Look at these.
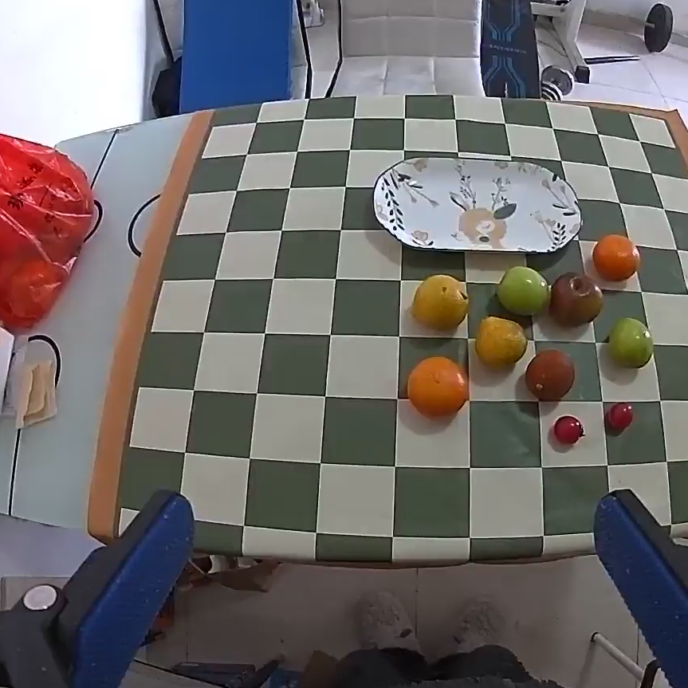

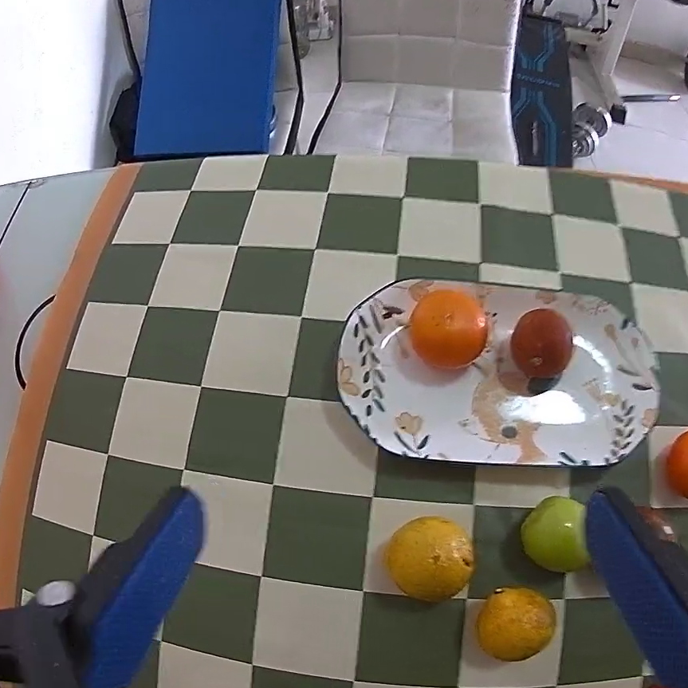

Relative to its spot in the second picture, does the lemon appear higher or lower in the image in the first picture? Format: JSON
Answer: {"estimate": "higher"}
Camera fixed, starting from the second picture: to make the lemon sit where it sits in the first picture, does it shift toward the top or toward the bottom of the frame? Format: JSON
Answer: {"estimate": "toward the top"}
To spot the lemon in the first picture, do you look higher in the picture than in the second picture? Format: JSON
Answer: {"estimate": "yes"}
